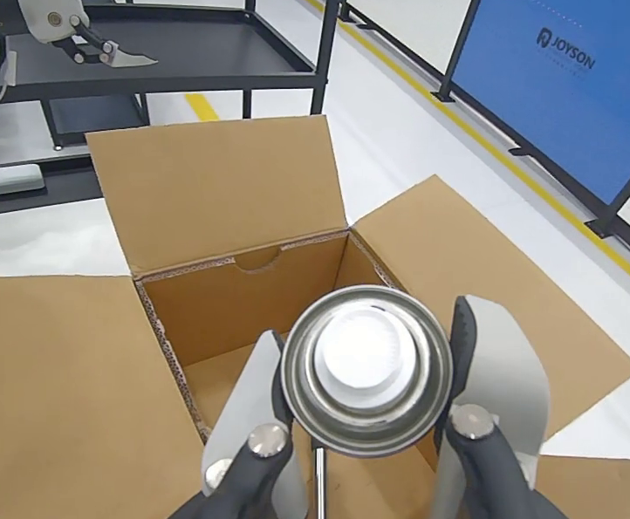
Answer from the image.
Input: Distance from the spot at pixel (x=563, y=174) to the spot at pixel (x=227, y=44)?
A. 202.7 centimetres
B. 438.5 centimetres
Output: A.
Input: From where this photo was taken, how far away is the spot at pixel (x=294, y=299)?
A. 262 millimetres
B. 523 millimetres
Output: B.
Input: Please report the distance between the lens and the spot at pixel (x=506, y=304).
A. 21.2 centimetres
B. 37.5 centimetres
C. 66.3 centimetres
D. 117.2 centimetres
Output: B.
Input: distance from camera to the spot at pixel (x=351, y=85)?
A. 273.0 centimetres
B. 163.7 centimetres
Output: A.
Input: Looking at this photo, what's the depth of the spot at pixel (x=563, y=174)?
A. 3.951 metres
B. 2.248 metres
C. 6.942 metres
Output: B.
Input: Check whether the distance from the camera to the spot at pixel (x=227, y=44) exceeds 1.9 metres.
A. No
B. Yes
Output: A.
